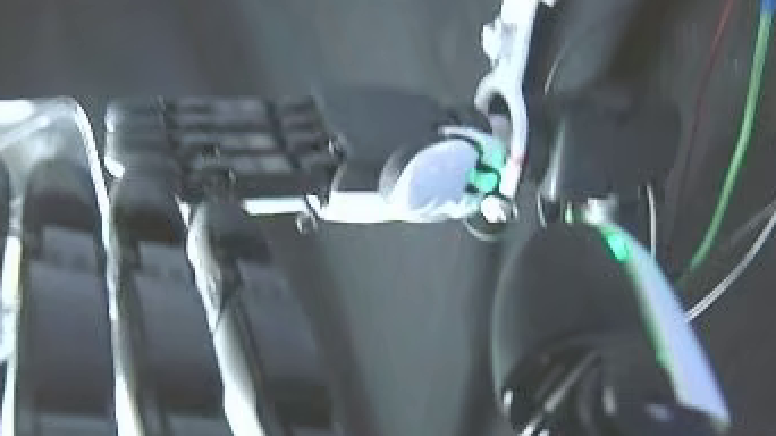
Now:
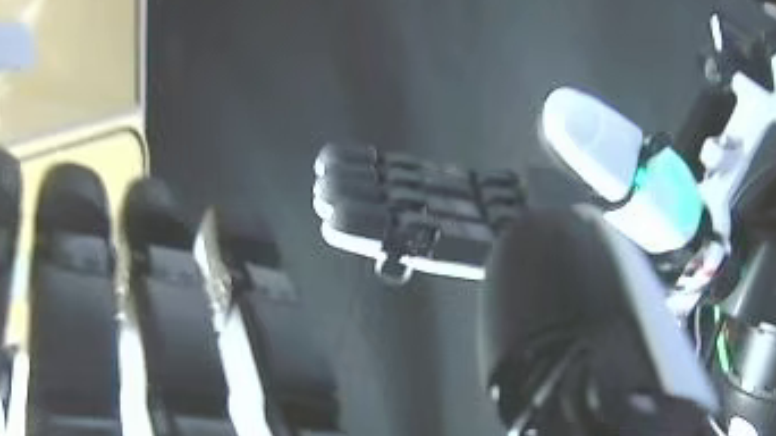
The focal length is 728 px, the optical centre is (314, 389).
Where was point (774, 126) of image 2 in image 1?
[540, 2]
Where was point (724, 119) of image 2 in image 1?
[497, 5]
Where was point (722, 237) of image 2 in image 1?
[521, 122]
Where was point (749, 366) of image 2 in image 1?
hidden
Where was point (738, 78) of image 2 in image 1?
out of view
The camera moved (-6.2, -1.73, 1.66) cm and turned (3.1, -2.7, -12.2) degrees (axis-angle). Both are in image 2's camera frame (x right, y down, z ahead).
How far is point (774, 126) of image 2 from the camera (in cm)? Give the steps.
In image 1: (540, 2)
Lens distortion: too large to triangulate
Depth: about 37.9 cm
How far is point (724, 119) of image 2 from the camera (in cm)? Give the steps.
In image 1: (497, 5)
Lens distortion: too large to triangulate
Depth: about 39.5 cm
